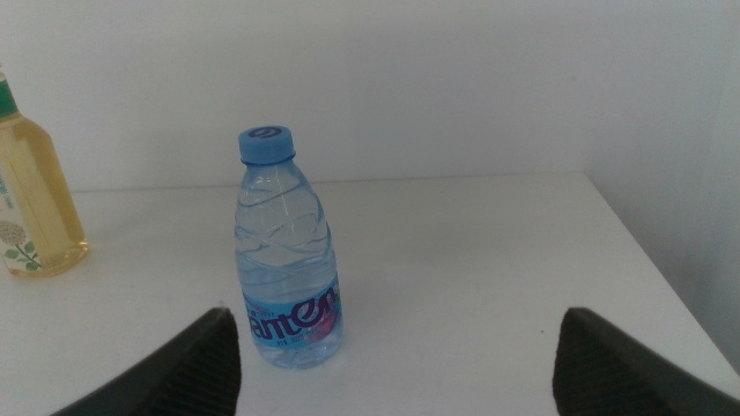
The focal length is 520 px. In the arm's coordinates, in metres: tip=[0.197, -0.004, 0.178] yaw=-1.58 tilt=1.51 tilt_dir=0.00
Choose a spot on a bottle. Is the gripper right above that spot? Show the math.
Bottle: at (286, 261)
Where the gripper would land: below the image
Error right in the image ≈ -0.065 m
Error up in the image ≈ 0.189 m
Image right, in the arm's axes = (cos(yaw), sin(yaw)) = (cos(-1.58), sin(-1.58)) = (-0.009, -1.000)
Image up, in the arm's axes = (-sin(yaw), cos(yaw)) = (1.000, -0.009)
Move = error right * image right + error up * image up = -0.065 * (-0.009, -1.000) + 0.189 * (1.000, -0.009) = (0.190, 0.063) m
New position = tip + move = (0.197, -0.004) + (0.190, 0.063) = (0.387, 0.059) m
Length of the move = sqrt(0.190^2 + 0.063^2) = 0.200 m
Lined up (within 0.02 m)? 0.200 >= 0.02, so no
